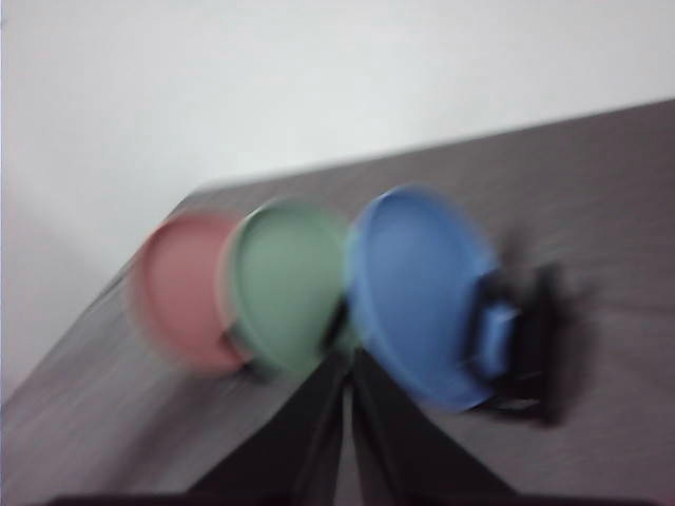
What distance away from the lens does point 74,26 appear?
0.920 meters

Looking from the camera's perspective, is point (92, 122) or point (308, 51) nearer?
point (308, 51)

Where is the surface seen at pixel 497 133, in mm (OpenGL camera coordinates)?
(239, 187, -754)

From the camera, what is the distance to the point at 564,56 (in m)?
0.643

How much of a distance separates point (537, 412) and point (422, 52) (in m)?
0.539

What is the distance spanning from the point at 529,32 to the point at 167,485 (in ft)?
2.344

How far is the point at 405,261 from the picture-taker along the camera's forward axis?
439 mm

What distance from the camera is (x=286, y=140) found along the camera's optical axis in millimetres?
940

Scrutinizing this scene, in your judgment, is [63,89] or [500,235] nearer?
[500,235]

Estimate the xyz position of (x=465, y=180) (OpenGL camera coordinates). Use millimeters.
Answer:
(175, 104, -697)

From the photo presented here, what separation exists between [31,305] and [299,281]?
1272 millimetres

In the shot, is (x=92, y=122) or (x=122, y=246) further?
(x=122, y=246)

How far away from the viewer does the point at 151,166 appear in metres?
1.155

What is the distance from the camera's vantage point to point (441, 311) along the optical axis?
454 mm

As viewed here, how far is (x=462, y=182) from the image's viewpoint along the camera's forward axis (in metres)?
0.696

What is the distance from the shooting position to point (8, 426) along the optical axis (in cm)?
74.2

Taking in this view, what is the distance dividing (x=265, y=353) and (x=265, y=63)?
1.898 feet

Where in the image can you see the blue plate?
(417, 290)
